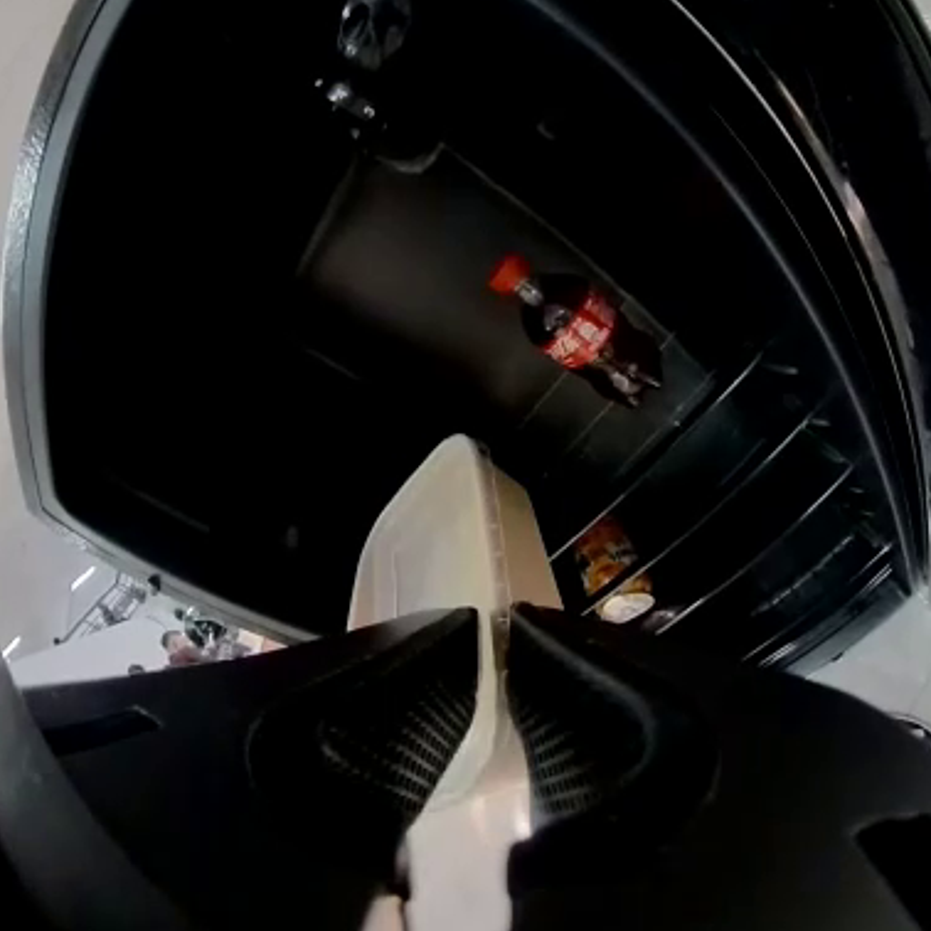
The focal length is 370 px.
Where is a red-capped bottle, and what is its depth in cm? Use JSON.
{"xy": [575, 323], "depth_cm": 27.6}
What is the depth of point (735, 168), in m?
0.111
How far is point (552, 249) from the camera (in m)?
0.422
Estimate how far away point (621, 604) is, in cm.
37.4
